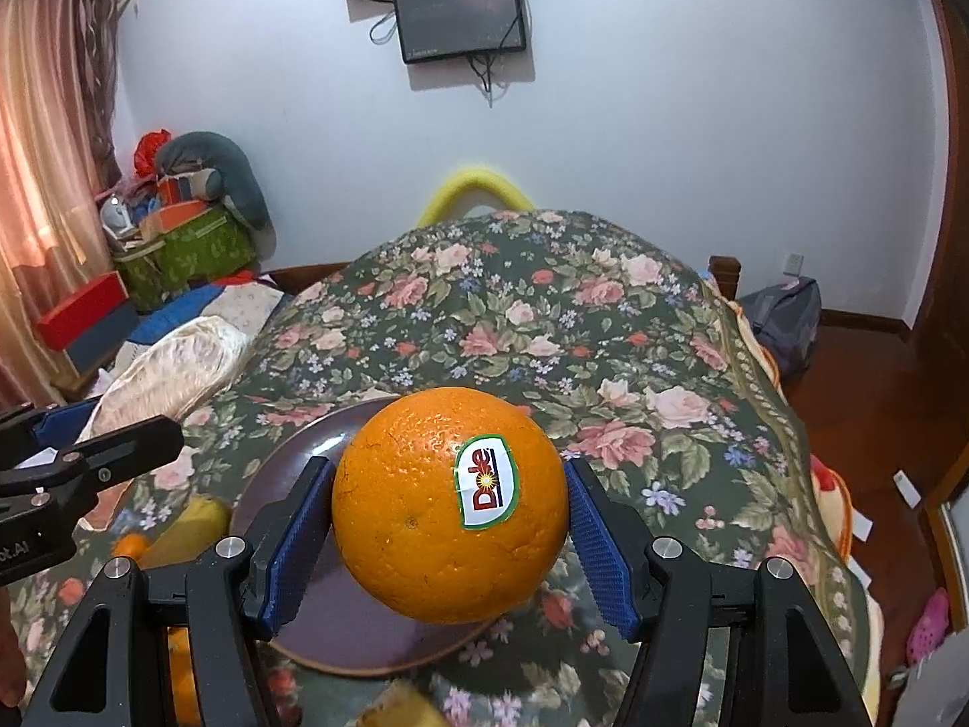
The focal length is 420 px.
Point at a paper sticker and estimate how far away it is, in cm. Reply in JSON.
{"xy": [484, 471], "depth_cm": 9.3}
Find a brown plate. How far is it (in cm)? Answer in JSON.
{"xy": [343, 631], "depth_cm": 17.7}
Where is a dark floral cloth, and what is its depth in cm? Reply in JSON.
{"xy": [559, 314], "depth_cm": 47.5}
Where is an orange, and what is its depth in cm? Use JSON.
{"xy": [448, 498], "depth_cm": 9.0}
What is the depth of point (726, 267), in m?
0.680
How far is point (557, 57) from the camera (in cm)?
100.3
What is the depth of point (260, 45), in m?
1.125
